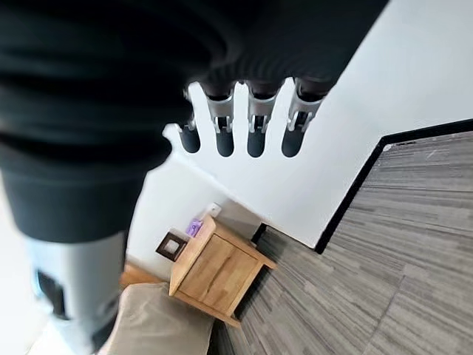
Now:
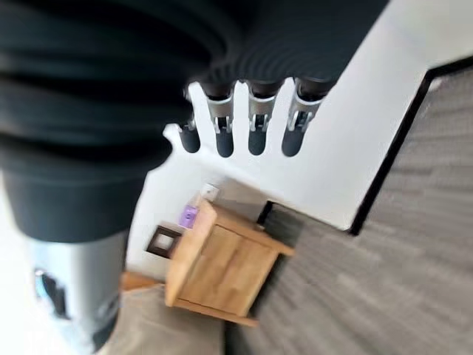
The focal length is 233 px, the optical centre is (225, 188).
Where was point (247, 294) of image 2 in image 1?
[234, 296]
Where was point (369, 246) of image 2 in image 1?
[327, 262]
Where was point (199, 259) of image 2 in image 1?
[198, 259]
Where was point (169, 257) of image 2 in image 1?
[174, 259]
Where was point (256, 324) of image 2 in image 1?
[239, 325]
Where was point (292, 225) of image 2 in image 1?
[277, 244]
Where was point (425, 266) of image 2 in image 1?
[359, 277]
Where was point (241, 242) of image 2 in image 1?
[233, 251]
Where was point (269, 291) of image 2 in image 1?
[254, 297]
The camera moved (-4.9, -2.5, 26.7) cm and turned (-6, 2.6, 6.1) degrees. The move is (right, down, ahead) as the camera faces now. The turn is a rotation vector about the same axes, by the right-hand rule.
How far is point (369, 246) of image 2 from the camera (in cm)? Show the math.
In image 1: (327, 262)
Lens distortion: small
With the camera's turn undone = (327, 262) rotated by (6, -2.6, -6.1) degrees = (318, 225)
Parallax in x = 318 - 369 = -51 px
Pixels from centre = 318 - 225 = 93 px
Depth = (focal length * move right - pixels from centre * move ahead) / parallax = (233 * (-4.9) - 93 * 26.7) / (-51) = (-1141.7 - 2483.1) / (-51) = -3624.8 / (-51) = 71.1 cm
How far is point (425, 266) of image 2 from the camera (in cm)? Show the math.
In image 1: (359, 277)
Lens distortion: small
With the camera's turn undone = (359, 277) rotated by (6, -2.6, -6.1) degrees = (348, 235)
Parallax in x = 348 - 425 = -77 px
Pixels from centre = 348 - 225 = 123 px
Depth = (focal length * move right - pixels from centre * move ahead) / parallax = (233 * (-4.9) - 123 * 26.7) / (-77) = (-1141.7 - 3284.1) / (-77) = -4425.8 / (-77) = 57.5 cm
